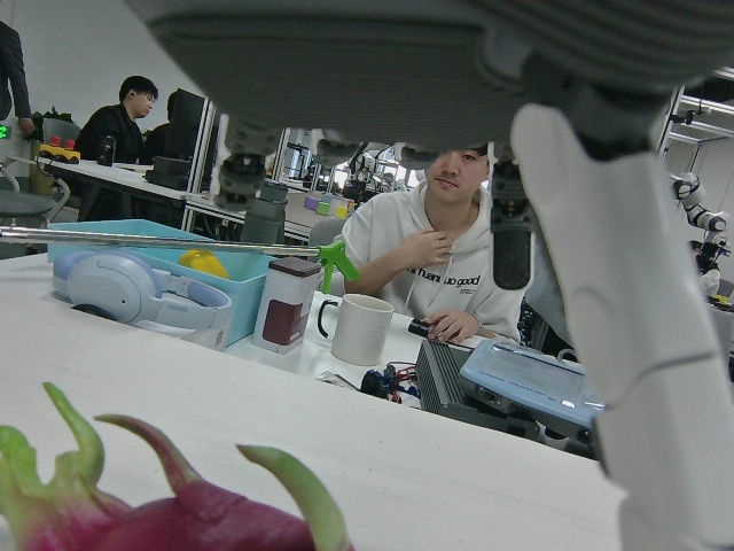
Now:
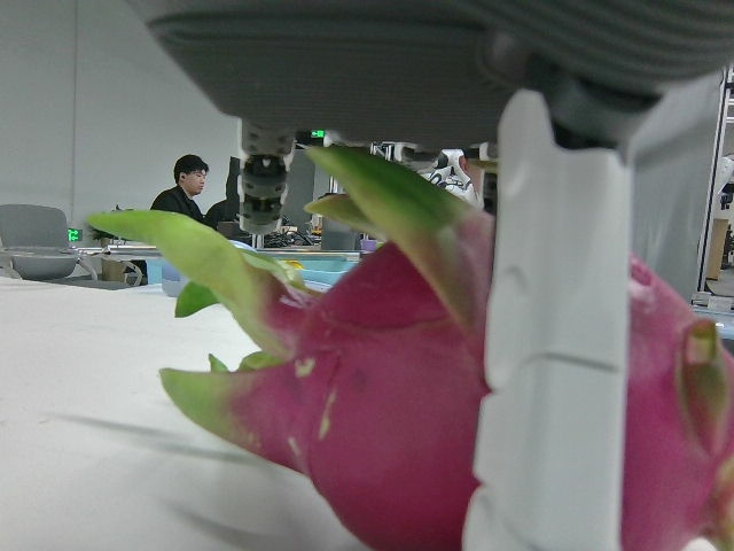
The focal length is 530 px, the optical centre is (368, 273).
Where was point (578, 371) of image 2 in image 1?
out of view
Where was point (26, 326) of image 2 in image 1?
out of view
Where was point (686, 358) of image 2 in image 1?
out of view
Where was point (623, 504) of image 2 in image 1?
out of view
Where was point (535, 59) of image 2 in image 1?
on the gripper
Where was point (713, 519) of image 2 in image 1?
out of view
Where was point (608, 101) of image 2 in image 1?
on the gripper
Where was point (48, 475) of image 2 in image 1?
out of view
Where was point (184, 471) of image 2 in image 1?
out of view
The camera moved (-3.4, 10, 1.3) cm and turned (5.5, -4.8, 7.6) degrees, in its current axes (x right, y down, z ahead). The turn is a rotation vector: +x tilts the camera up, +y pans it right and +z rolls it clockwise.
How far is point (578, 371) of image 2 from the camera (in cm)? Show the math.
Same point in image 1: out of view, so can't triangulate
Depth ≈ 6.2 cm
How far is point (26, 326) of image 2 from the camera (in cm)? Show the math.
Same point in image 1: out of view, so can't triangulate
Depth ≈ 39.6 cm
